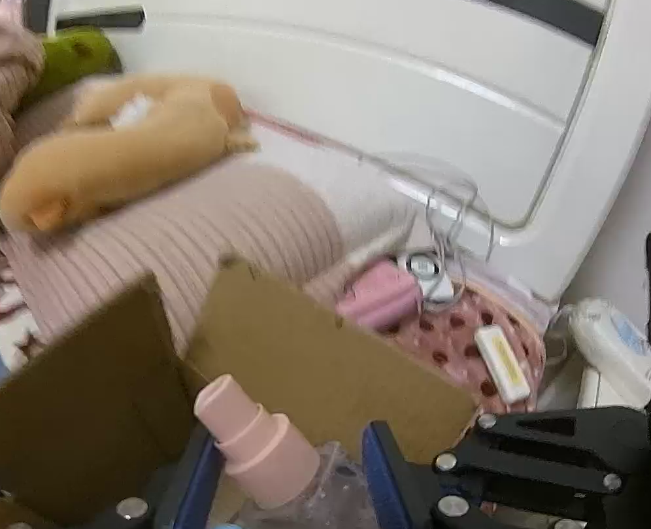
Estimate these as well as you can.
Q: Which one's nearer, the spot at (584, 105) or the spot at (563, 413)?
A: the spot at (563, 413)
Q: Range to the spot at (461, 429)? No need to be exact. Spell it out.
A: one hundred sixty-one millimetres
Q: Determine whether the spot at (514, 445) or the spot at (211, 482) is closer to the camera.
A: the spot at (211, 482)
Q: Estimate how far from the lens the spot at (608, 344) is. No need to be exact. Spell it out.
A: four hundred thirty-nine millimetres
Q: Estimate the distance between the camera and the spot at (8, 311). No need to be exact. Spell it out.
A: three hundred fifty-two millimetres
